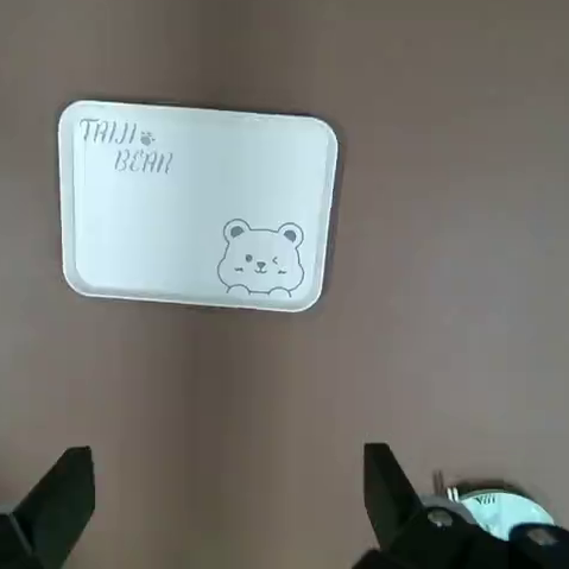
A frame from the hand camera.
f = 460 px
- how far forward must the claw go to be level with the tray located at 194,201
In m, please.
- 0.391 m
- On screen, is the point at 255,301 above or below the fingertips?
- Above
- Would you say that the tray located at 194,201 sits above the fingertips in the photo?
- Yes
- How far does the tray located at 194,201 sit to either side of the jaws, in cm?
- Left 6.7 cm
